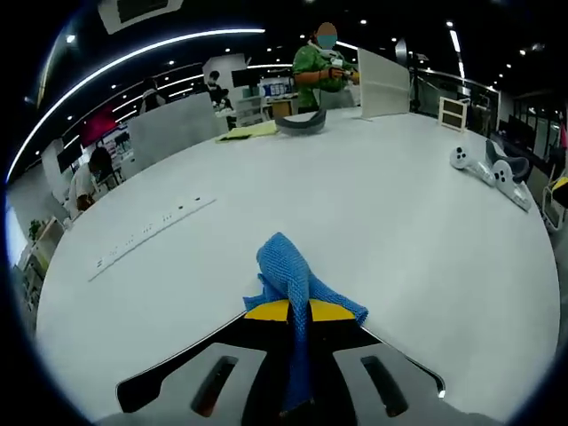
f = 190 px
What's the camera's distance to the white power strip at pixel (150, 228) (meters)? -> 0.242 meters
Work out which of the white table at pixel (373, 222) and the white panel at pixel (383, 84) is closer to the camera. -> the white table
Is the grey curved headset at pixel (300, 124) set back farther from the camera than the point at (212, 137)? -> no
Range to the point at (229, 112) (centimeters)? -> 263.8 centimeters
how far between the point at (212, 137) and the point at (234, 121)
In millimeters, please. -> 2129 millimeters
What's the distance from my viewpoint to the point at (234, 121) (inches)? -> 100.3 inches
